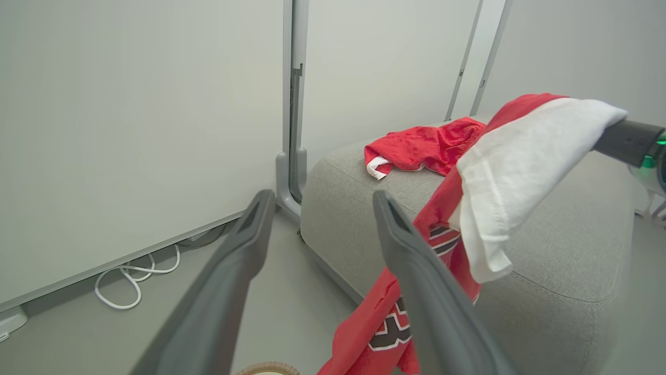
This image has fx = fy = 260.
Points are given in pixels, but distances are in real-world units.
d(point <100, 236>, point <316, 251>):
474 millimetres
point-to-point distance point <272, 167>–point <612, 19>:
1302 millimetres
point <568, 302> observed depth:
288 millimetres
